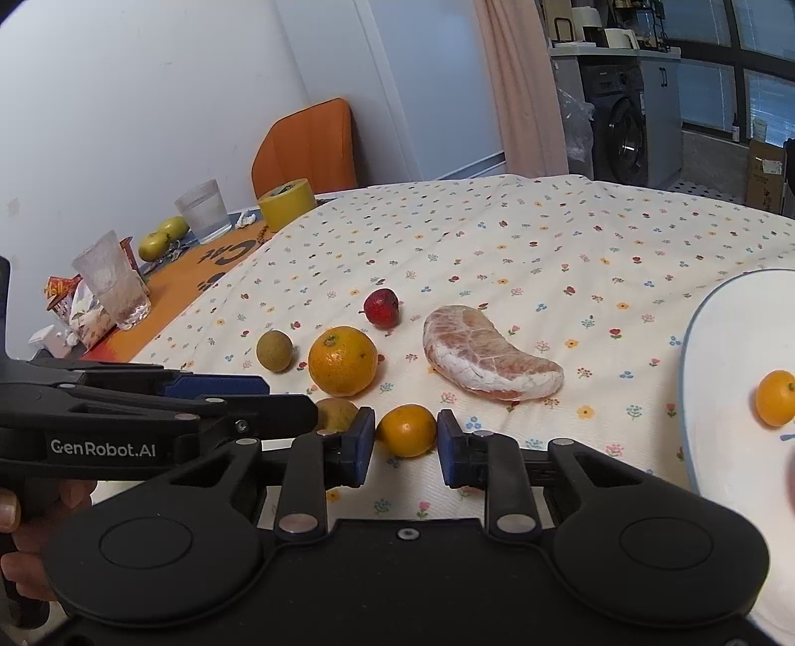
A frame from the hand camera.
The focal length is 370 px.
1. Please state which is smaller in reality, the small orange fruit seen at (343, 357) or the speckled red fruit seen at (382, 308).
The speckled red fruit
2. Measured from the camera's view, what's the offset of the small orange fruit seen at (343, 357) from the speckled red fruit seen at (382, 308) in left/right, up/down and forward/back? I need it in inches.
Left: 0.7 in, then down: 1.1 in, then back: 1.8 in
